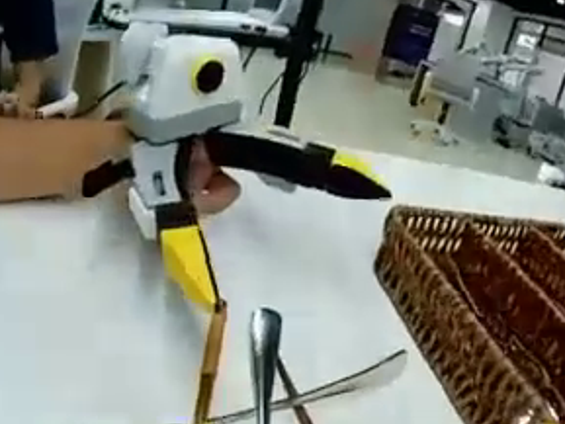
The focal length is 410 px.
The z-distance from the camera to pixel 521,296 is 10.3 inches.
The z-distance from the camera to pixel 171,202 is 9.2 inches.
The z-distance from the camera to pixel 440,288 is 9.3 inches.
